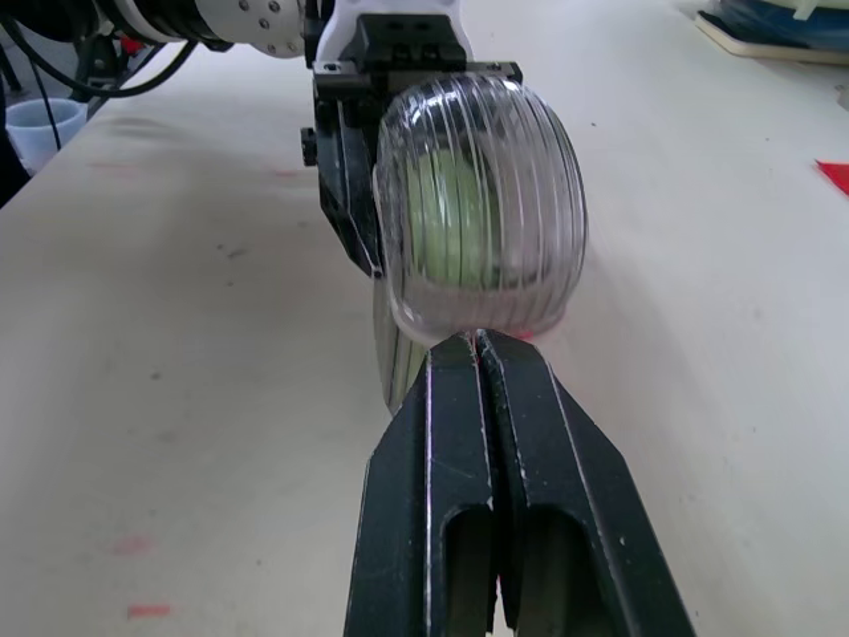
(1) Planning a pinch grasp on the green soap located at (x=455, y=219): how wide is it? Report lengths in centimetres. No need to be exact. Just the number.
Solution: 2
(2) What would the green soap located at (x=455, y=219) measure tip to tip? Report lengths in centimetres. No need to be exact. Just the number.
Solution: 3
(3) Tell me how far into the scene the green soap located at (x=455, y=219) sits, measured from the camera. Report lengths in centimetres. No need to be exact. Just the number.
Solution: 12
